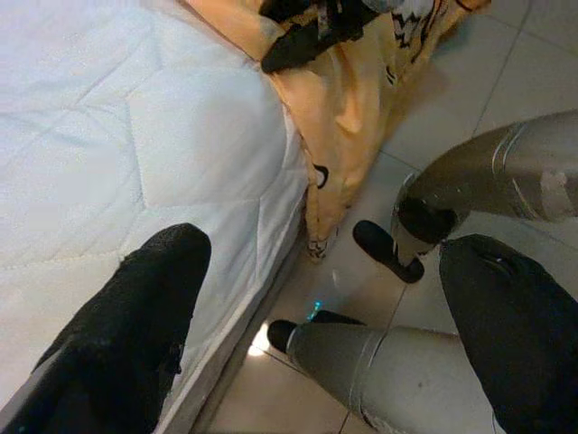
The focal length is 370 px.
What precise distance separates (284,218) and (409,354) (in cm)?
14.9

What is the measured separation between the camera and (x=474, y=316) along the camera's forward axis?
0.083 meters

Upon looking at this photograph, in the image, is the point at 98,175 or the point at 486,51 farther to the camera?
the point at 486,51

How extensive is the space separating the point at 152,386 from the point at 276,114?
0.247m

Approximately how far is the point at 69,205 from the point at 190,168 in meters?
0.079

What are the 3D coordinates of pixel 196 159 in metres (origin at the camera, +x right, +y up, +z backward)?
(-0.065, 0.042, -0.255)

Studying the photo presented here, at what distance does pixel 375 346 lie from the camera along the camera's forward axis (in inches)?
11.90

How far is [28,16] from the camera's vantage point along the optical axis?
265 mm

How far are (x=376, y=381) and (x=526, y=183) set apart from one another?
0.676 feet

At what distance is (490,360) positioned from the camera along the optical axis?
0.248ft

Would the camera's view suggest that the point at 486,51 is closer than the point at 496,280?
No

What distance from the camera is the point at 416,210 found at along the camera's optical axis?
0.505m

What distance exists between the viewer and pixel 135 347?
0.206ft

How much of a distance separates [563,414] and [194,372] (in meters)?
0.282

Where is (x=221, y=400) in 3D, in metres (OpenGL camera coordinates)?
(-0.136, -0.360, -0.738)

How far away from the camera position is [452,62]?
948 mm

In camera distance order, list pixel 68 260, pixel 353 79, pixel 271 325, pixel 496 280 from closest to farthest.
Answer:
pixel 496 280 → pixel 68 260 → pixel 353 79 → pixel 271 325

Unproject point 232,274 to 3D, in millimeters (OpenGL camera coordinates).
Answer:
(-45, -43, -292)

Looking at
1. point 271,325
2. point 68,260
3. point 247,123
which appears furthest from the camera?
point 271,325

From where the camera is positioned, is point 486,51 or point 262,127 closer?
point 262,127

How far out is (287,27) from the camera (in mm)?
270

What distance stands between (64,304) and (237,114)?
6.60 inches

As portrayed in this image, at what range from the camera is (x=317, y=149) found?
32.3 cm
